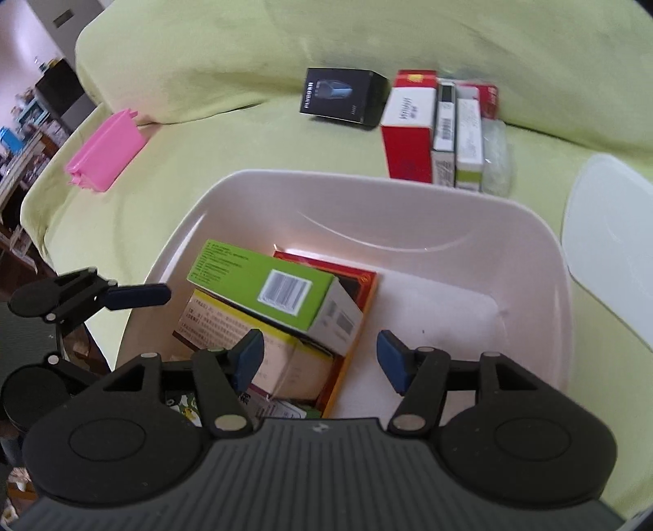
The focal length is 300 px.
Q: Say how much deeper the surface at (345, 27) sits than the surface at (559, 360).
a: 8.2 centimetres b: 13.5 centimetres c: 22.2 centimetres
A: c
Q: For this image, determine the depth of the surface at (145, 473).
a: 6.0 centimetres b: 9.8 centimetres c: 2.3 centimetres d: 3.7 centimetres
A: d
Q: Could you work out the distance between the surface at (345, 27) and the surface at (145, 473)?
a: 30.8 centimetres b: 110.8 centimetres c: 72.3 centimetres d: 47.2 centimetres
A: d
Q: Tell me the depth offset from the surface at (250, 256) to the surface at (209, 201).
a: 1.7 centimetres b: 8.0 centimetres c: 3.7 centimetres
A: c
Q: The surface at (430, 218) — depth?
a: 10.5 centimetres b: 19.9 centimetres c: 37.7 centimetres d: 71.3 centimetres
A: b
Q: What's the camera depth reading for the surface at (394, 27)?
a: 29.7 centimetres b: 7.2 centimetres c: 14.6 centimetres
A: a
